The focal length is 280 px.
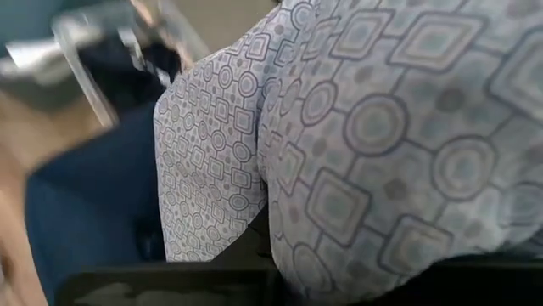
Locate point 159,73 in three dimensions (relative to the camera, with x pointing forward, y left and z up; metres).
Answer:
(0.445, 0.192, 0.129)

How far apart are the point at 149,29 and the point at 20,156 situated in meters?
0.32

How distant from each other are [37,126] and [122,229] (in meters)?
0.39

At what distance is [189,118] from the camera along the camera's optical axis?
119 mm

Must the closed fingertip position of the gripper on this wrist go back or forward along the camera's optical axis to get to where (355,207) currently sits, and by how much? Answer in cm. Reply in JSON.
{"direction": "back", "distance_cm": 5.0}

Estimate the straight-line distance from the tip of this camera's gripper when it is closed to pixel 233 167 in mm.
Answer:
30

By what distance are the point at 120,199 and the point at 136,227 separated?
4.4 centimetres

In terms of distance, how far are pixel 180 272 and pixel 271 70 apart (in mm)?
76

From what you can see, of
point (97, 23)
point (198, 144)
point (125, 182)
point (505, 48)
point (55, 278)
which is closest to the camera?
point (505, 48)

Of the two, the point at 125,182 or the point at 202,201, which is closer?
the point at 202,201

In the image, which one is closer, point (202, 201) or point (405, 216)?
point (405, 216)

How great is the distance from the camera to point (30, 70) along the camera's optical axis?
1.834ft

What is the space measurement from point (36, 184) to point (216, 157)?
0.20 metres

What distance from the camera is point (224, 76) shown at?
0.352ft

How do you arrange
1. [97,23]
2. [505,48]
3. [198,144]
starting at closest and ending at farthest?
[505,48]
[198,144]
[97,23]

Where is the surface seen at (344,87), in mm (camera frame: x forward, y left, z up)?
(62, -15, 14)

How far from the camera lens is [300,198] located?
6.6 centimetres

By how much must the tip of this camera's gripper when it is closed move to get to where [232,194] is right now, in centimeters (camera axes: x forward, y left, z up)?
(0.3, 2.9, 0.1)

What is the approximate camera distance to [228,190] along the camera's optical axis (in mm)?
113

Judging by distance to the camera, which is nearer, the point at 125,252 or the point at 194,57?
the point at 125,252

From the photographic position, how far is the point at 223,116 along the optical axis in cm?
10.8

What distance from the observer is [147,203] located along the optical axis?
31.6 centimetres

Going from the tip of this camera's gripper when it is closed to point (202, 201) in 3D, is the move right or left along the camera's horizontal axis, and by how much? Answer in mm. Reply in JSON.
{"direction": "left", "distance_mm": 43}

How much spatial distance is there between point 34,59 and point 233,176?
686 mm

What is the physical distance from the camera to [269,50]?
0.319ft

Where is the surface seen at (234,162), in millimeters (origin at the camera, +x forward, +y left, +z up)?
(108, 17, -4)

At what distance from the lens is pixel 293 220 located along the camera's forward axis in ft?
0.22
